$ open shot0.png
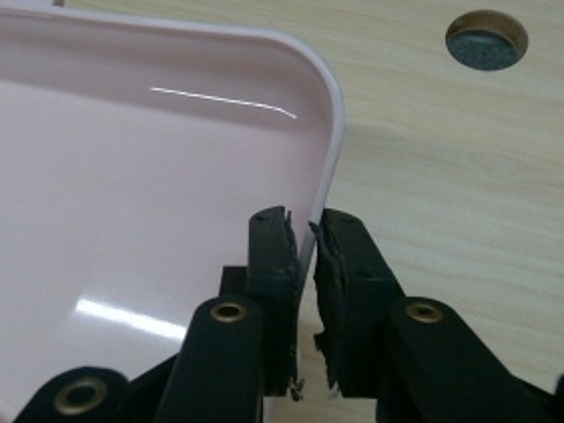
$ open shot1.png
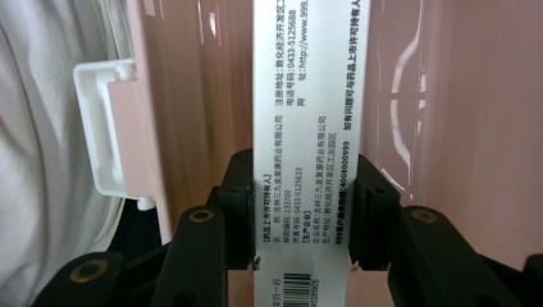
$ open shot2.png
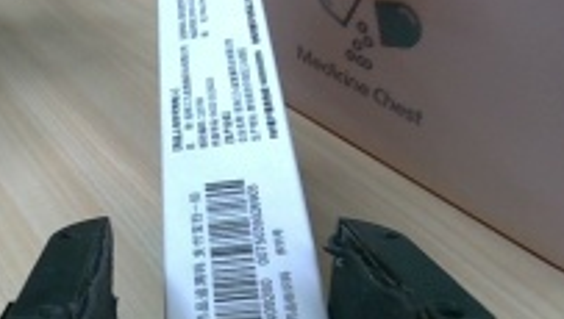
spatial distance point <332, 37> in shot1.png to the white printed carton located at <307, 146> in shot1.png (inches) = 1
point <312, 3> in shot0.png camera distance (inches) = 12
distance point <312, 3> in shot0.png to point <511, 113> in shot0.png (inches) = 6
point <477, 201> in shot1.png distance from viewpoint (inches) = 8
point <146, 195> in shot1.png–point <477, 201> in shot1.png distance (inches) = 9
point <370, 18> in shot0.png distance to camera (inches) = 12
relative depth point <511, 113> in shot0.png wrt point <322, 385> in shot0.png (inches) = 2
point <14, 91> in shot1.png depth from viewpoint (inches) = 7
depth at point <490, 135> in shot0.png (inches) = 10
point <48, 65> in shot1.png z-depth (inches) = 7
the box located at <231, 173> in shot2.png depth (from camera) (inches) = 5
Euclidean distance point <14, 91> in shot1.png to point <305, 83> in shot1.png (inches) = 8
